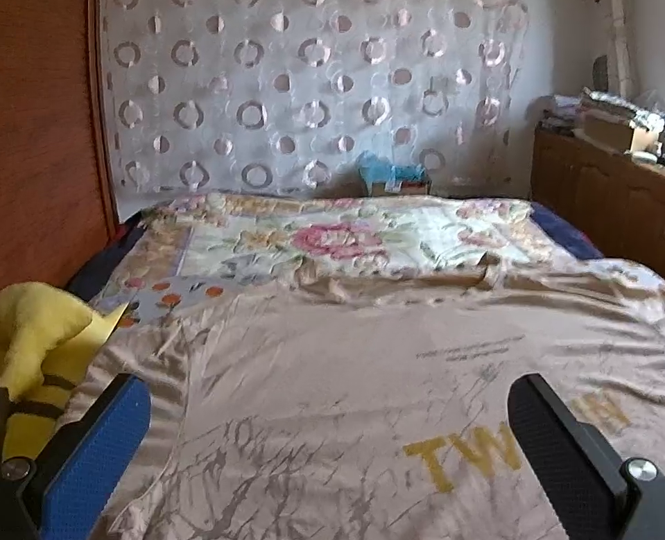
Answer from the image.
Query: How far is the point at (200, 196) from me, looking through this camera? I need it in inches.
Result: 55.7
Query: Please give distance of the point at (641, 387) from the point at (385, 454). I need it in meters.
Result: 0.230
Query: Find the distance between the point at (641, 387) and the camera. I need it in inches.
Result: 11.1
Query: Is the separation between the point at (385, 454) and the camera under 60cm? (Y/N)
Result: Y
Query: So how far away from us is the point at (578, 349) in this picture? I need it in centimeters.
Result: 33.8
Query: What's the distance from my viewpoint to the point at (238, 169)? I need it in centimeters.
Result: 204.9
